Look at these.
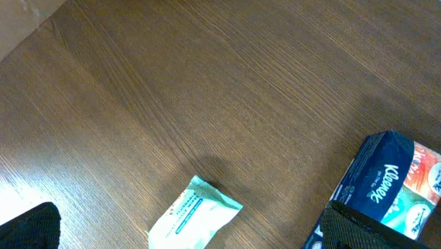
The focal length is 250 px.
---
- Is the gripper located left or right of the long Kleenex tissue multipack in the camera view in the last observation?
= left
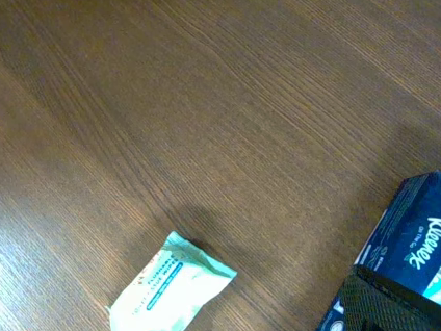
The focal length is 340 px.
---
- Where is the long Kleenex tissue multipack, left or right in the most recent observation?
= right
